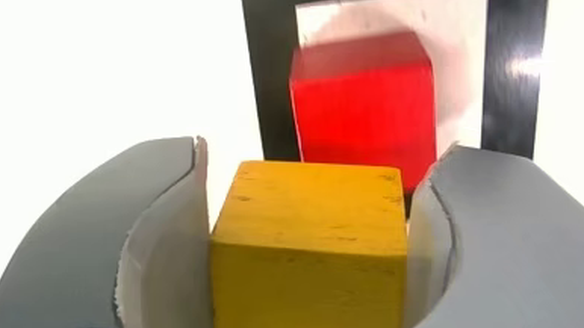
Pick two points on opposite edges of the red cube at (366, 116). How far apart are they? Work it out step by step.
True span ≈ 4.0 cm
Edges: (297, 126), (434, 107)
Apparent span = √((434 − 297)² + (126 − 107)²) = 138 px
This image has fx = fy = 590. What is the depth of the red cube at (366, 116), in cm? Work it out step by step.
Distance from the camera = focal length × true span / apparent span = 590 × 4.0 / 138 = 17.1 cm
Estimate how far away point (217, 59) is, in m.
0.22
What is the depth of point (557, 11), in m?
0.19
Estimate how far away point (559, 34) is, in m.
0.19
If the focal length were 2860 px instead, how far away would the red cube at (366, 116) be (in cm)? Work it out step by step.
Distance from the camera = focal length × true span / apparent span = 2860 × 4.0 / 138 = 82.9 cm
